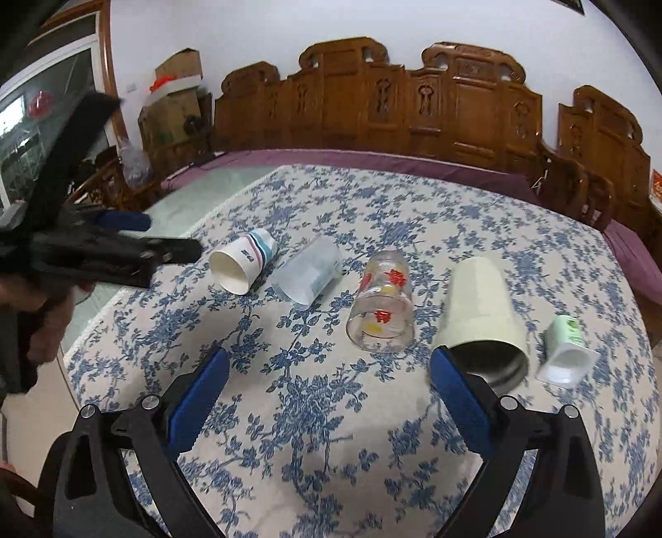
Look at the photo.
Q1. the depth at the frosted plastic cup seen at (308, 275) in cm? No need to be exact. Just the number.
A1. 30

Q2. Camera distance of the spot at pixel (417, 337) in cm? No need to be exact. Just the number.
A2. 27

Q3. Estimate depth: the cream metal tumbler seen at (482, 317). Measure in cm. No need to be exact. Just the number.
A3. 17

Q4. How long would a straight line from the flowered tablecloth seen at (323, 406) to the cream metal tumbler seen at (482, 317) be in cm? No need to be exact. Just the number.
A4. 16

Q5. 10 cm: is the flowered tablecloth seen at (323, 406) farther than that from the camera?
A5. Yes

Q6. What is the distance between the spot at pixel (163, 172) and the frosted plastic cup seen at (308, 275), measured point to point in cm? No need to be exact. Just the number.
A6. 176

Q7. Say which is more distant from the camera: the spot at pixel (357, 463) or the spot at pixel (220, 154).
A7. spot at pixel (220, 154)

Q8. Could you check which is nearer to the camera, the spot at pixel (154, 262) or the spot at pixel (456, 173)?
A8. spot at pixel (154, 262)

